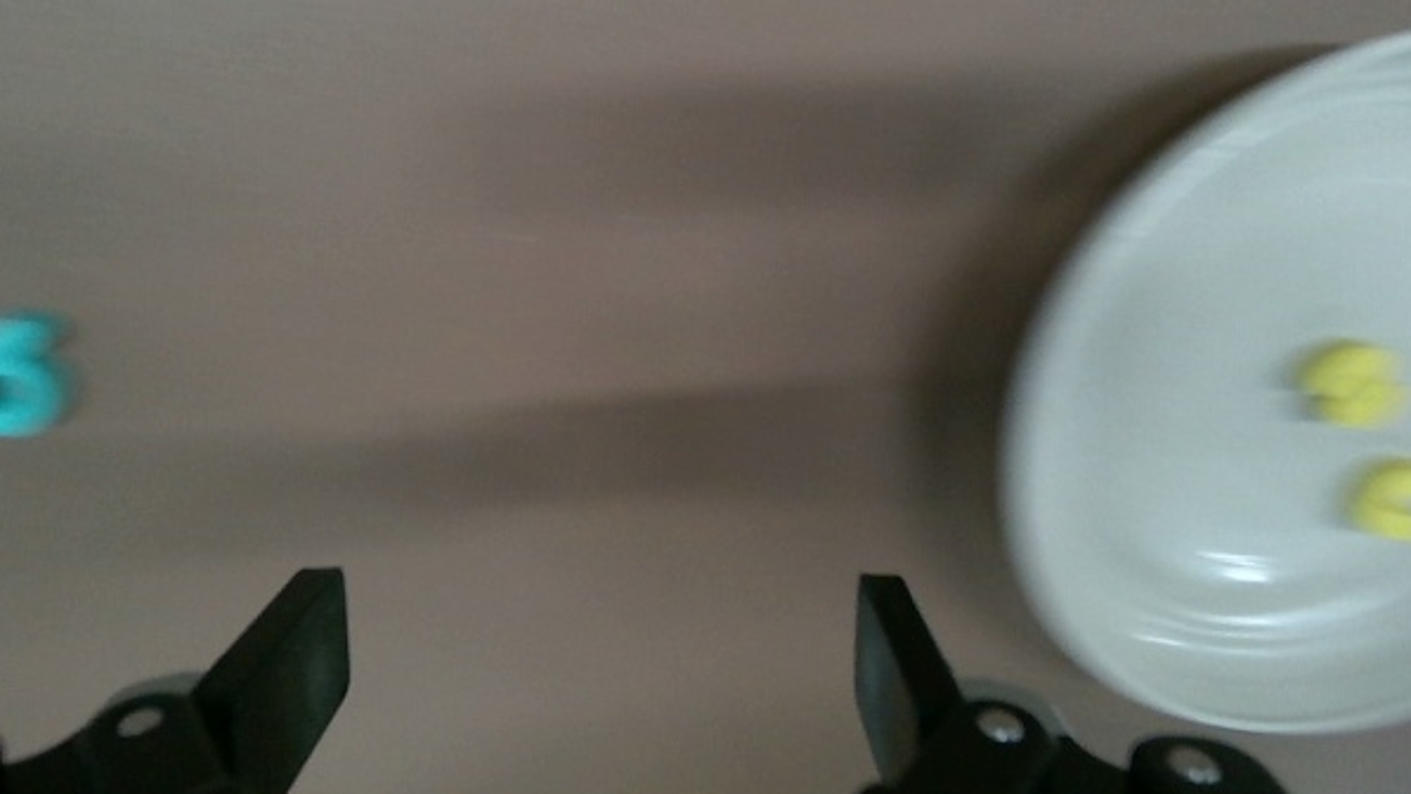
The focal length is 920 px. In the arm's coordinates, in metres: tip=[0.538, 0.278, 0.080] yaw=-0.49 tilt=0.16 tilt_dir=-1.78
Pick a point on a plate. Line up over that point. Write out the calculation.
Plate: pixel (1192, 551)
Spot straight below the gripper: (611, 403)
Offset right in the picture ≈ 0.166 m
Offset up in the picture ≈ -0.050 m
Picture right, in the arm's axes = (cos(yaw), sin(yaw)) = (cos(-0.49), sin(-0.49)) = (0.882, -0.471)
Picture up, in the arm's axes = (-sin(yaw), cos(yaw)) = (0.471, 0.882)
Move = offset right · picture right + offset up · picture up = 0.166 · (0.882, -0.471) + (-0.050) · (0.471, 0.882) = (0.123, -0.122) m
Target = tip + move = (0.538, 0.278) + (0.123, -0.122) = (0.661, 0.156) m
Distance to move = √(0.123² + (-0.122)²) = 0.173 m
Lined up before moving (within 0.02 m)? 0.173 ≥ 0.02, so no
